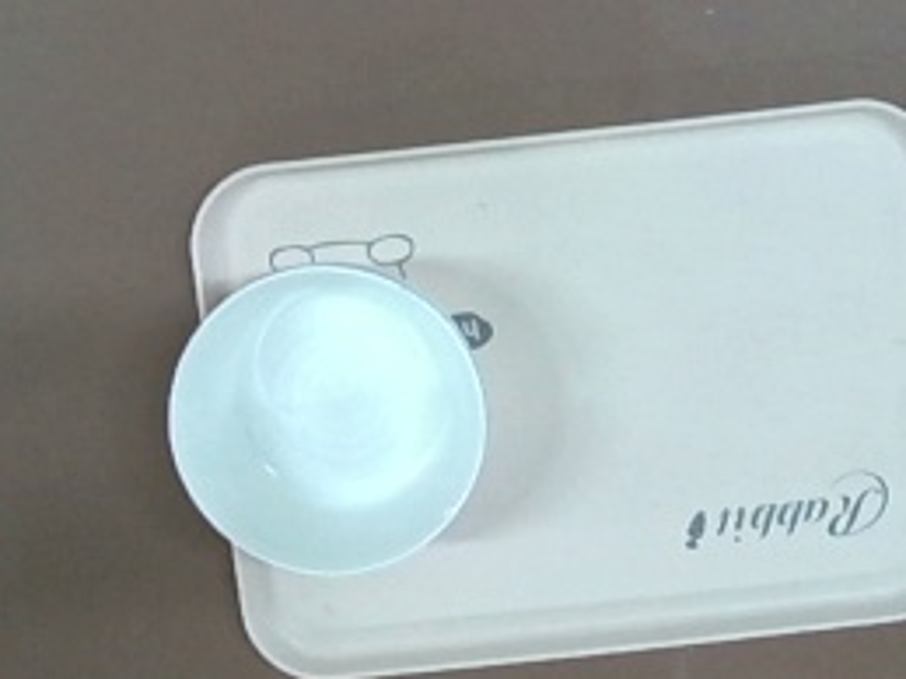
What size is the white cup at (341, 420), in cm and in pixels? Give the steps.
Real span ≈ 12.0 cm
Edges: (169, 420), (484, 420)
Span in pixels = 484 - 169 = 315 px
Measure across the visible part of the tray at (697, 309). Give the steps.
Real span ≈ 22.0 cm
Edges: (558, 133), (613, 648)
Span in pixels = sqrt((613 - 558)^2 + (648 - 133)^2) = 518 px
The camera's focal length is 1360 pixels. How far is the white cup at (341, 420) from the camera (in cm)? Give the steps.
Depth = focal length * real span / span in pixels = 1360 * 12.0 / 315 = 51.8 cm
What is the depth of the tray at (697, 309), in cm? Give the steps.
Depth = focal length * real span / span in pixels = 1360 * 22.0 / 518 = 57.8 cm
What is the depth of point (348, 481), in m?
0.556
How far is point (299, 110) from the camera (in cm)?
55.3
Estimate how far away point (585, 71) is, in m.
0.550
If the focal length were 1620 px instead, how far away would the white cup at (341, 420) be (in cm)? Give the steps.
Depth = focal length * real span / span in pixels = 1620 * 12.0 / 315 = 61.7 cm
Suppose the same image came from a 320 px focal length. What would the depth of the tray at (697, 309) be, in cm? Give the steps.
Depth = focal length * real span / span in pixels = 320 * 22.0 / 518 = 13.6 cm
